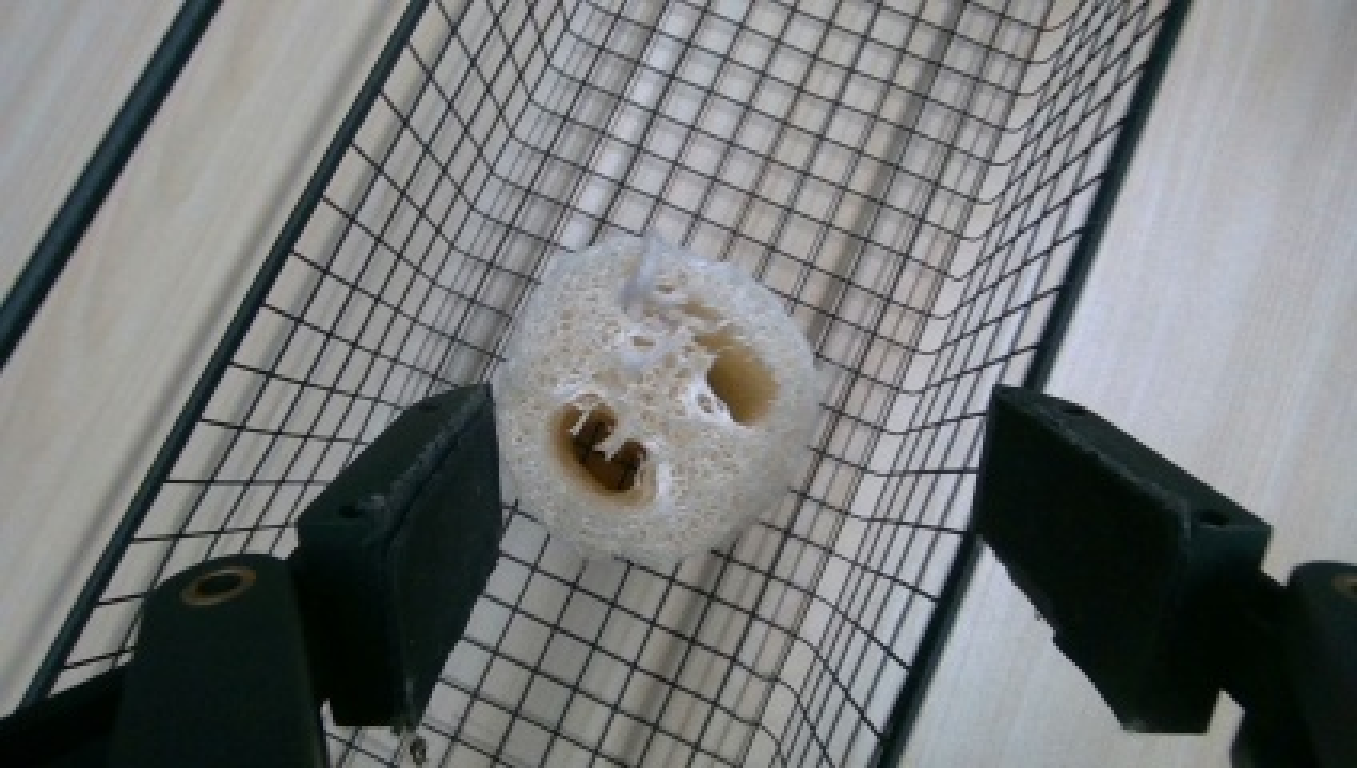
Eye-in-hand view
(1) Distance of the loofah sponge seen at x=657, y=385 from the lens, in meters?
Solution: 0.130 m or so.
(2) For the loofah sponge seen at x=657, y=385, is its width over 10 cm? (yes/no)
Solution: No
